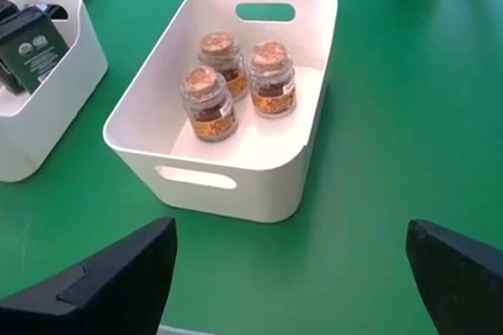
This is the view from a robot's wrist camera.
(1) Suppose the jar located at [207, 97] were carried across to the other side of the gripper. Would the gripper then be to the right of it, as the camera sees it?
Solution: No.
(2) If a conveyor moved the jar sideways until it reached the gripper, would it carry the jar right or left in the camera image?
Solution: Right.
